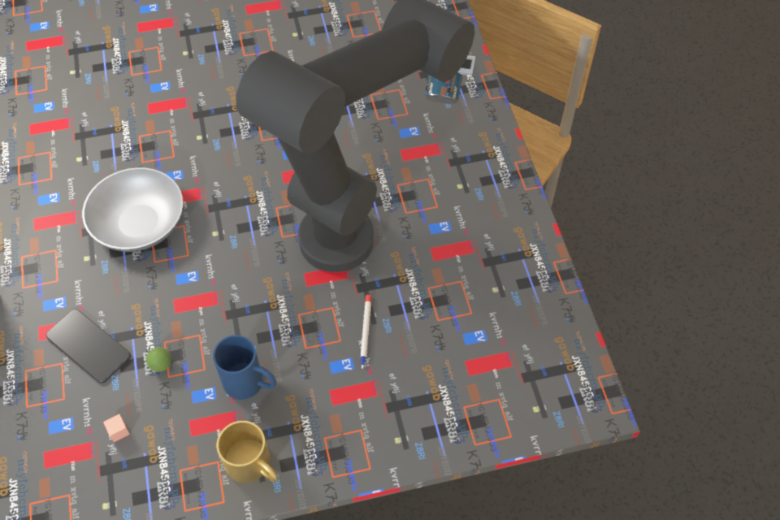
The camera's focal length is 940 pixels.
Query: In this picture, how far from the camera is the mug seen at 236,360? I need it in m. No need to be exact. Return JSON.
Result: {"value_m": 1.6}
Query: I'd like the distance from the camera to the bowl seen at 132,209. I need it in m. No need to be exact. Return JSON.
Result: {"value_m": 1.8}
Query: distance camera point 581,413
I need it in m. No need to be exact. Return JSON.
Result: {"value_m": 1.6}
